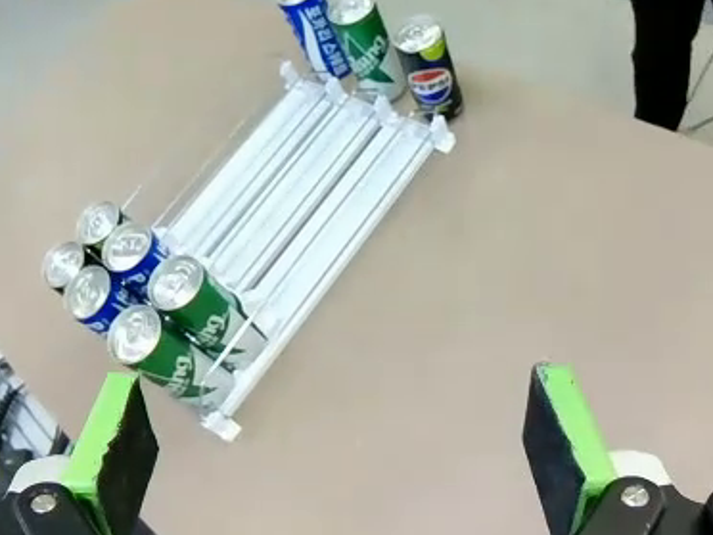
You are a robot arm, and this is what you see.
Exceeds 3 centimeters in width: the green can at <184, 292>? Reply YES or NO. YES
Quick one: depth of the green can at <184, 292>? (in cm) ~54.9 centimeters
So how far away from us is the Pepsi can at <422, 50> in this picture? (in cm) ~66.9 centimeters
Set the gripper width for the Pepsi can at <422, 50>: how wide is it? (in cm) ~4.6 centimeters
